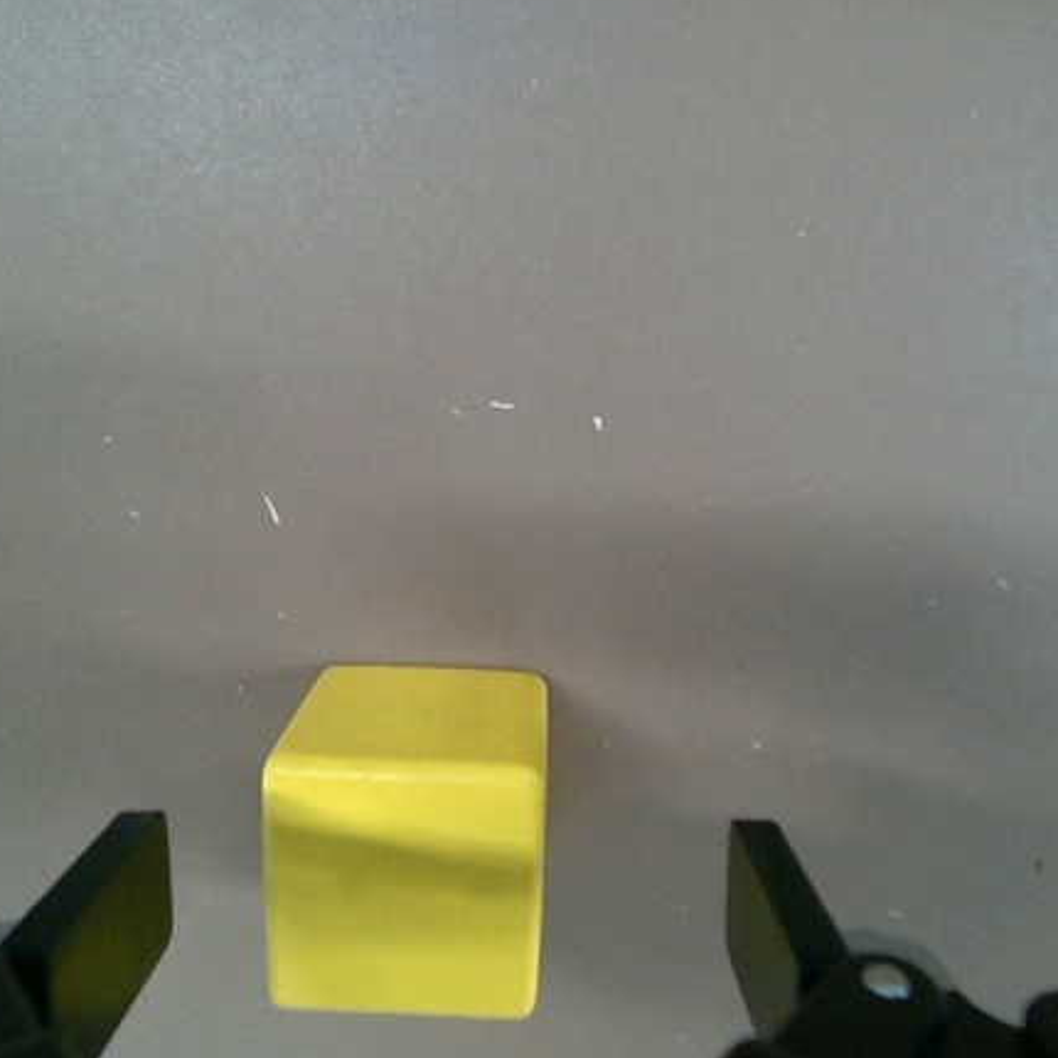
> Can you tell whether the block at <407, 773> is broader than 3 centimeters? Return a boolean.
true
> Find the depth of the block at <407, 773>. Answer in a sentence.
Looking through the camera, the block at <407, 773> is about 16.8 centimeters away.
